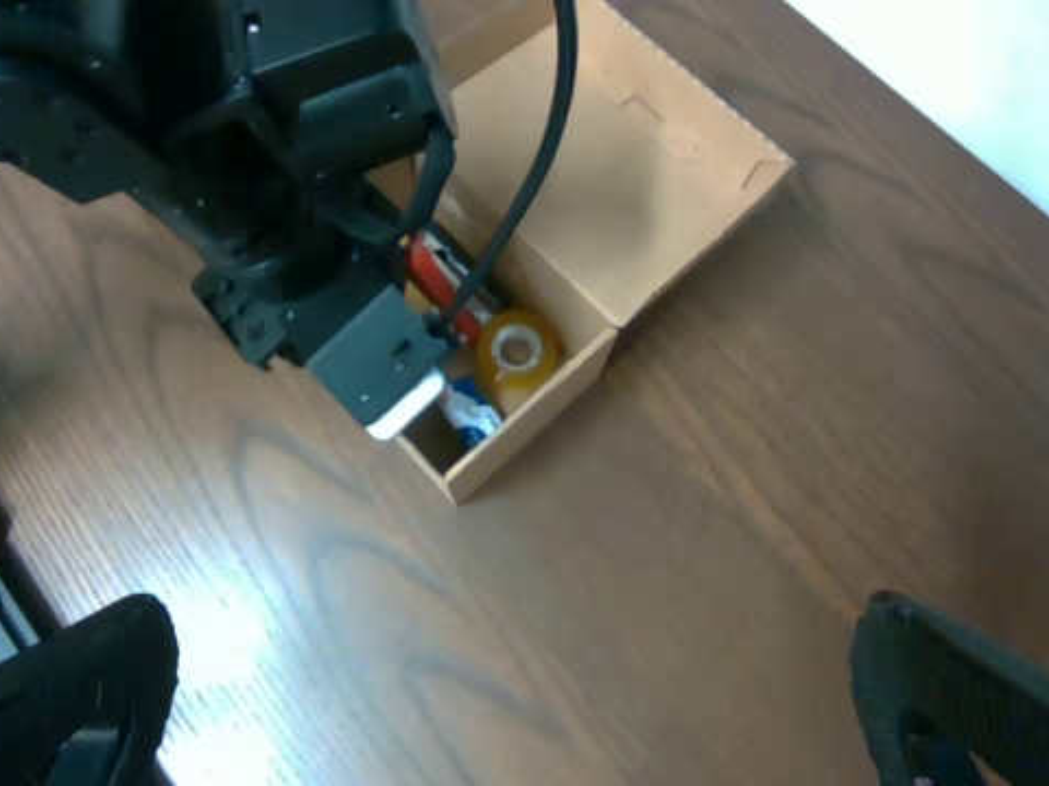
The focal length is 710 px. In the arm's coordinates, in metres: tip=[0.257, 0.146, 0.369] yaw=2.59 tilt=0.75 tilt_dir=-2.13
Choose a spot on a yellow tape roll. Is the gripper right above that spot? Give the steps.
Yellow tape roll: pixel (516, 348)
Spot straight below the gripper: (499, 633)
Error right in the picture ≈ 0.011 m
Error up in the picture ≈ 0.191 m
Picture right, in the arm's axes = (cos(yaw), sin(yaw)) = (cos(2.59), sin(2.59)) = (-0.852, 0.524)
Picture up, in the arm's axes = (-sin(yaw), cos(yaw)) = (-0.524, -0.852)
Move = error right · picture right + error up · picture up = 0.011 · (-0.852, 0.524) + 0.191 · (-0.524, -0.852) = (-0.109, -0.157) m
New position = tip + move = (0.257, 0.146) + (-0.109, -0.157) = (0.148, -0.011) m
Distance to move = √((-0.109)² + (-0.157)²) = 0.191 m
Lined up (within 0.02 m)? 0.191 ≥ 0.02, so no
